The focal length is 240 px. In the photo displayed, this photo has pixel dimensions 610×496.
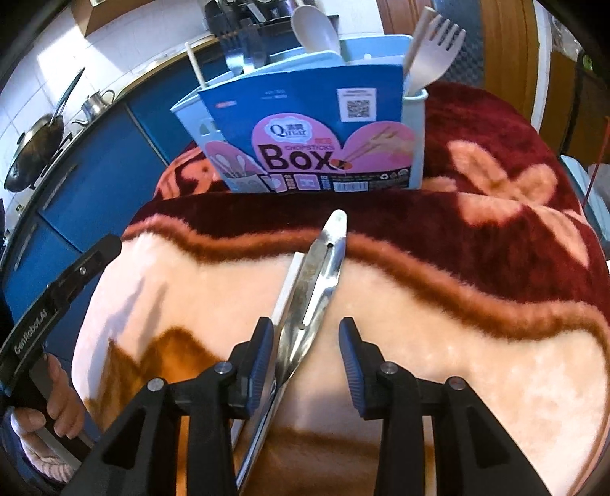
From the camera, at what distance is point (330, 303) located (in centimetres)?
13.2

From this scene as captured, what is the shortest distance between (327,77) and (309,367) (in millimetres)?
151

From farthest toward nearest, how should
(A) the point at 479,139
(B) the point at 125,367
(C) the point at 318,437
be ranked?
(A) the point at 479,139, (B) the point at 125,367, (C) the point at 318,437

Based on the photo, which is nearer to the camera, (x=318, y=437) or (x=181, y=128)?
(x=318, y=437)

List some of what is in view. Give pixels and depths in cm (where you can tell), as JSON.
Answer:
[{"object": "light-blue utensil box", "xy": [317, 133], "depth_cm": 12.5}, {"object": "white flat stick", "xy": [290, 282], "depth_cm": 14.2}, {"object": "pale fork", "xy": [435, 56]}, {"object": "white spoon", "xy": [315, 28]}]

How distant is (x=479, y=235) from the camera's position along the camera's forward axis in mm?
124

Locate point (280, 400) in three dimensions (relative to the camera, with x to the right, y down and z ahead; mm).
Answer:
(-13, 72, 110)

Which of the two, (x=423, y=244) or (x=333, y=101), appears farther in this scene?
(x=423, y=244)

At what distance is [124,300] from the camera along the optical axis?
0.191 metres

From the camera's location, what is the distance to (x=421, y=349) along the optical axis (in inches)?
4.13

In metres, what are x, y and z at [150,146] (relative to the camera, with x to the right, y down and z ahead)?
(-0.457, -0.349, 0.513)

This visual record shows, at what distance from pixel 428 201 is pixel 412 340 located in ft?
0.330

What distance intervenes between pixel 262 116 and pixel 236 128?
0.025 meters

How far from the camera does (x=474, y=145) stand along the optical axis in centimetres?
16.8

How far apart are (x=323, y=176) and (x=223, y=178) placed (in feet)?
0.344

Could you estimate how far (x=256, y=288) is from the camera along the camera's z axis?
151 millimetres

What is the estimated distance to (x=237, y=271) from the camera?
0.532ft

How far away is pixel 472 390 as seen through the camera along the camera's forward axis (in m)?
0.060
